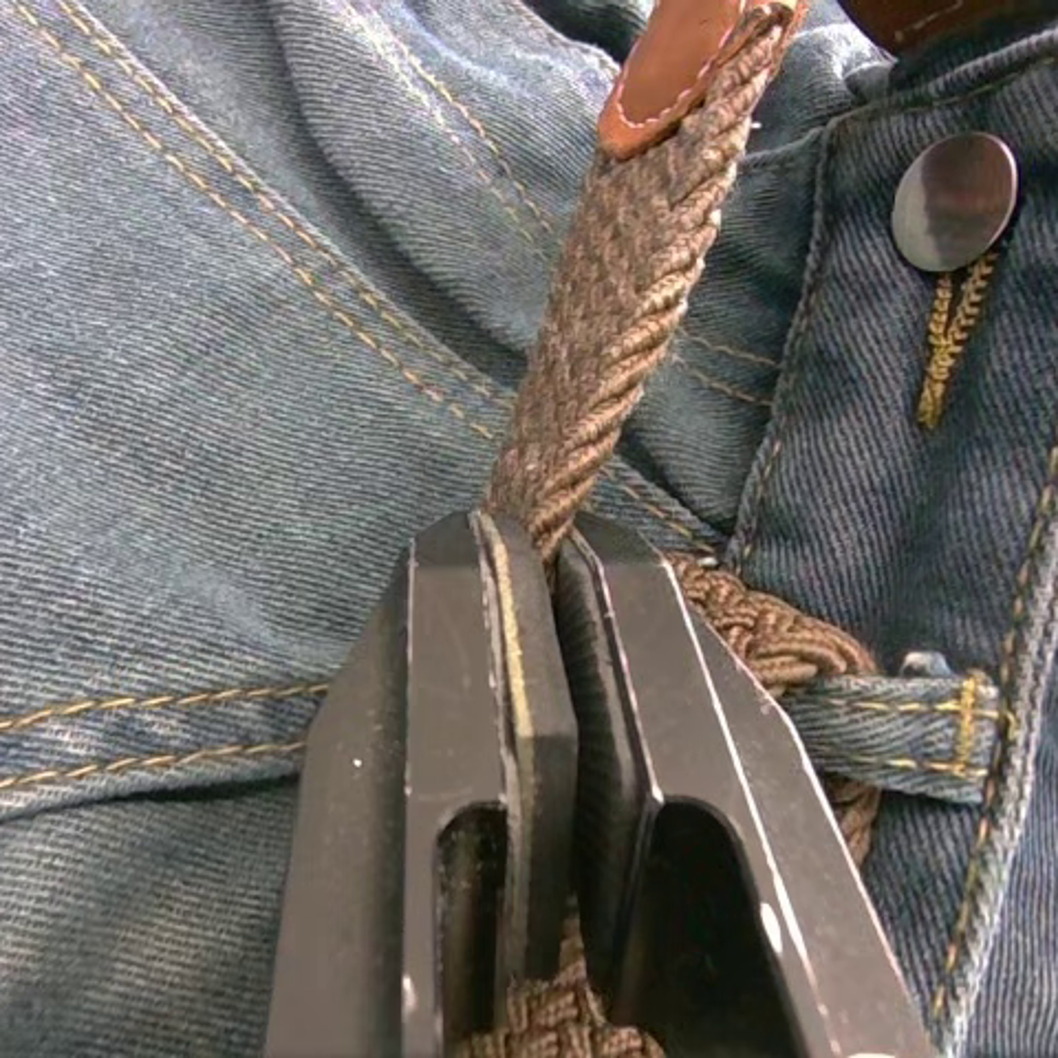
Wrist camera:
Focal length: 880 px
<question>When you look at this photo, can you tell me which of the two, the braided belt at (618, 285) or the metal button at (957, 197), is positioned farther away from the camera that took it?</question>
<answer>the metal button</answer>
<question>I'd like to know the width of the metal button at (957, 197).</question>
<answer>roughly 1.6 cm</answer>
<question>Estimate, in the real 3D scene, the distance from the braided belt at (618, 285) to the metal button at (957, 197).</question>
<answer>roughly 5.5 cm</answer>
